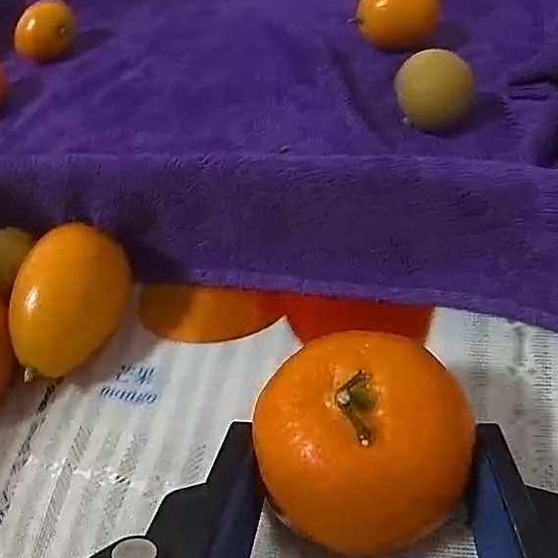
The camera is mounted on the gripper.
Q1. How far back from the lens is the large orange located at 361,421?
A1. It's roughly 102 mm from the lens.

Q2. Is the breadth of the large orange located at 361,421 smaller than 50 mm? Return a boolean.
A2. True

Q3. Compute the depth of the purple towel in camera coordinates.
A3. 213 mm.

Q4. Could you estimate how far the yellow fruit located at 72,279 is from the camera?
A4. Around 138 mm.

